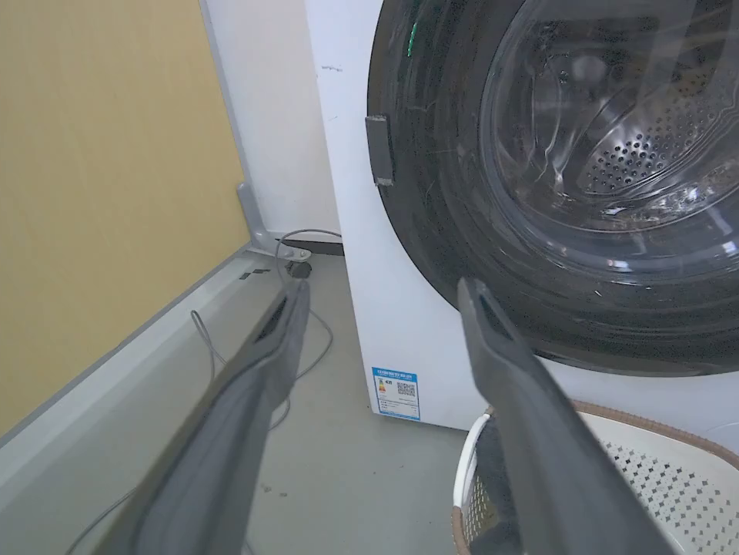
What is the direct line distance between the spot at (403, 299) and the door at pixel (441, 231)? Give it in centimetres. 12.5
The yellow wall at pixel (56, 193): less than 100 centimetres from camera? yes
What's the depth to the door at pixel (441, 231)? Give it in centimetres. 36.7
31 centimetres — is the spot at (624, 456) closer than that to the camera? no
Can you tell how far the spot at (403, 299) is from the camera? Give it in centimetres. 46.5
